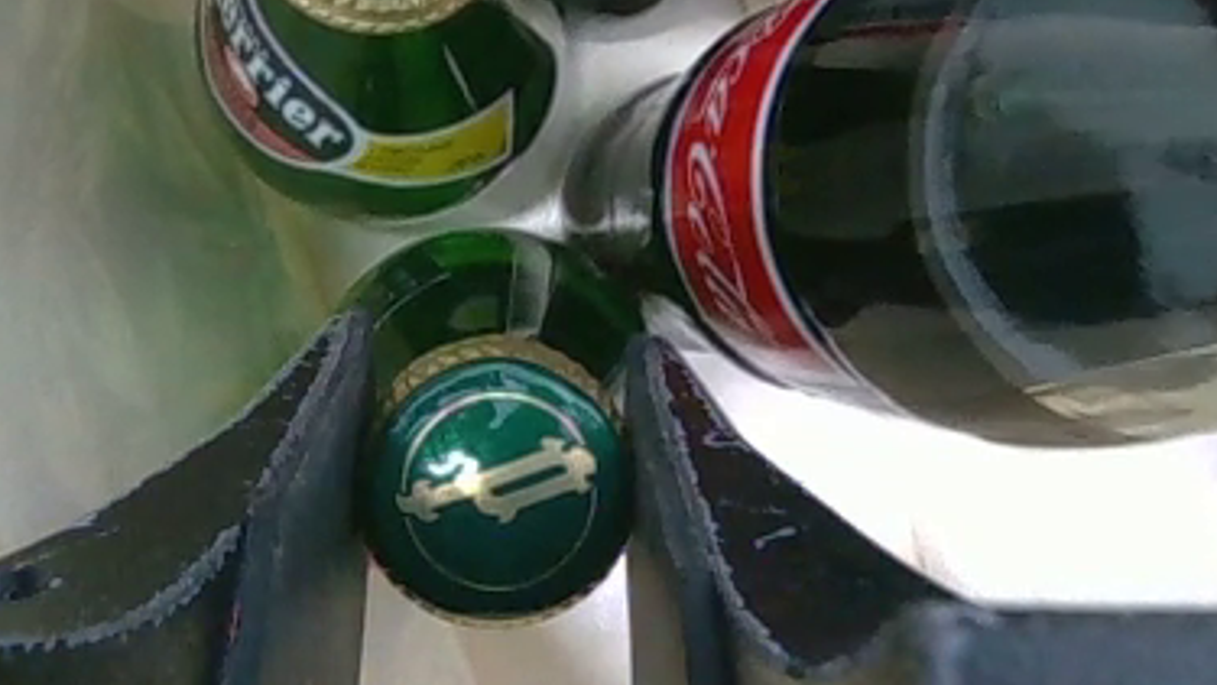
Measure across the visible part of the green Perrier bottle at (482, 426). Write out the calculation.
Physical size ≈ 2.1 cm
Edges: (374, 426), (618, 426)
Size in pixels = 618 − 374 = 244 px
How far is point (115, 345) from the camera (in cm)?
16.8
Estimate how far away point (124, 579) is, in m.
0.07
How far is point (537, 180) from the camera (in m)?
0.30
